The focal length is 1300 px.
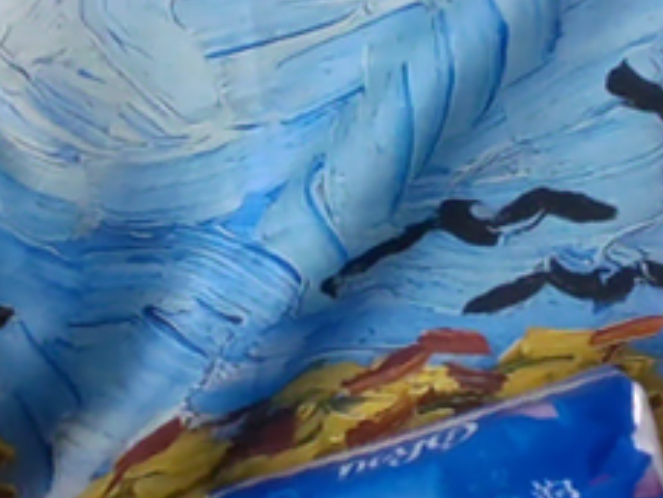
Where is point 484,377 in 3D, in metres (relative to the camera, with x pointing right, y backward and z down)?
(0.050, -0.425, 0.042)

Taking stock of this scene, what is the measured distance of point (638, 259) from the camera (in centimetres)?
42.3

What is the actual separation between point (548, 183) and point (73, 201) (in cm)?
15.4

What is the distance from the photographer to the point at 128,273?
0.424m

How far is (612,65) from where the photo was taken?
42.1 centimetres

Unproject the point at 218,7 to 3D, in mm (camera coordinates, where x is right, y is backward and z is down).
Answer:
(-37, -423, -79)

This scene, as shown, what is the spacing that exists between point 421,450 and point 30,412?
128 mm

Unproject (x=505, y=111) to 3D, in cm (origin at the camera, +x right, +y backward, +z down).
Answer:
(5.6, -42.0, -4.5)

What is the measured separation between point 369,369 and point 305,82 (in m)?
0.096

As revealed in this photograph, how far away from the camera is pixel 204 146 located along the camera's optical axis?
0.425 meters

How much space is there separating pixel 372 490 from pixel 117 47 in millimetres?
163

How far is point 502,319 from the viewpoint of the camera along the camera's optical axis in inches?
16.70

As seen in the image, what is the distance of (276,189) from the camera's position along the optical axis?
0.420 metres

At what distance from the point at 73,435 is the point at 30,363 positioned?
0.027 meters

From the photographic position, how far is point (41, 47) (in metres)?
0.422

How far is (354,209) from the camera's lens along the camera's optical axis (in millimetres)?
413

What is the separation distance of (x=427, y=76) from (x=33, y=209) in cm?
13.4

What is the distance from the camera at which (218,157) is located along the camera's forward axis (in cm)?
42.5
